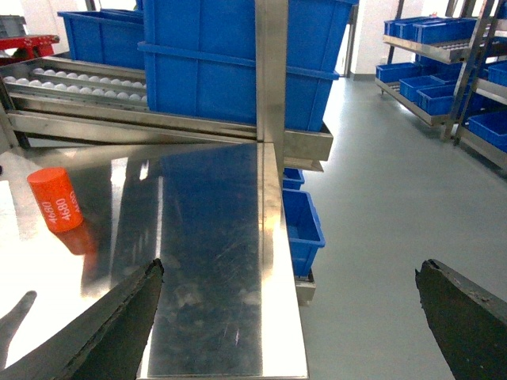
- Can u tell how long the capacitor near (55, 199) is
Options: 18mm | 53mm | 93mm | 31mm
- 93mm
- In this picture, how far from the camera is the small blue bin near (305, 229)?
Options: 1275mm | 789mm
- 1275mm
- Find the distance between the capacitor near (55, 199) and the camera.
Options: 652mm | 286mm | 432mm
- 432mm
